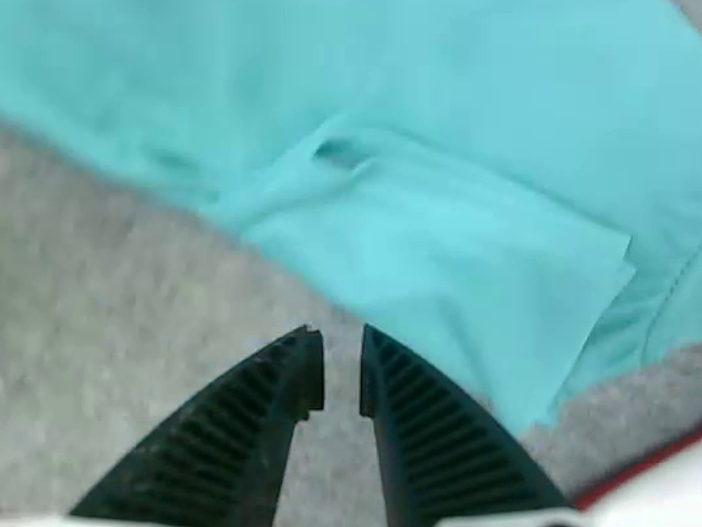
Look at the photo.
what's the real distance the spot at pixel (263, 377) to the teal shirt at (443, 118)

10.7cm

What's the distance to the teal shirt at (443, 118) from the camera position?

18.4cm

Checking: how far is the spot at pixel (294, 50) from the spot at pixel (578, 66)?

8.4cm

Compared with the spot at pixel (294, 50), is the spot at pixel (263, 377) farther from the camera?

no

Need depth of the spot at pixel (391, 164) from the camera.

19.0cm

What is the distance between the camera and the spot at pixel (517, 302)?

21.1cm

